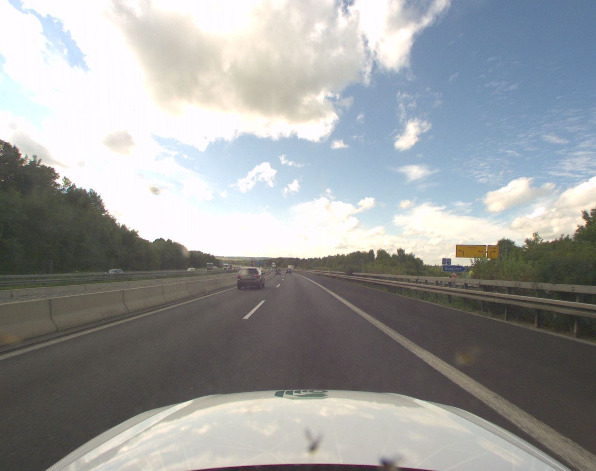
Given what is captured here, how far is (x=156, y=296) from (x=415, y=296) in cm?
1325

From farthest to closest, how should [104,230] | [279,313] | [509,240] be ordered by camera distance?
[509,240]
[104,230]
[279,313]

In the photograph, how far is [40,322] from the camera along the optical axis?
306 inches

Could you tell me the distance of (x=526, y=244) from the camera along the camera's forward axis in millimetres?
74494

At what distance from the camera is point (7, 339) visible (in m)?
6.70

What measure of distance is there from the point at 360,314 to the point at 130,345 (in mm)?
7079

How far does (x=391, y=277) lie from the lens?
24362mm

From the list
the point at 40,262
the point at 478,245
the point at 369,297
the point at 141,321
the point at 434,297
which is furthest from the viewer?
the point at 478,245

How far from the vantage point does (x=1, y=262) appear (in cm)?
4346

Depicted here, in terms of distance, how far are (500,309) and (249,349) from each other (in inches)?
371

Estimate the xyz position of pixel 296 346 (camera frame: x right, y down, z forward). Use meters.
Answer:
(-0.03, 2.16, 6.18)

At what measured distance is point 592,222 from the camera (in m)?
52.7

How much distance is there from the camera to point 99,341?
690cm

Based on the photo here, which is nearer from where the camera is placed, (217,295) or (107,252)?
(217,295)

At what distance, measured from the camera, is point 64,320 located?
27.8 feet

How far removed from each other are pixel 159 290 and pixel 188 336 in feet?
27.5

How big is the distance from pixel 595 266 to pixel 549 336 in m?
2.82

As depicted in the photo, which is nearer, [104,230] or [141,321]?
[141,321]

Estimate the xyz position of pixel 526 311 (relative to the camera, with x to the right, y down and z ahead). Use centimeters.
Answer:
(712, 237, 996)

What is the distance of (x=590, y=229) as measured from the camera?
161 ft

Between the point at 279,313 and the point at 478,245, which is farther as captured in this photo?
the point at 478,245

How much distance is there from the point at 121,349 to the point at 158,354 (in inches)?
37.8

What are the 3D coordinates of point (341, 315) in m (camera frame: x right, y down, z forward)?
(1.42, 2.63, 10.54)
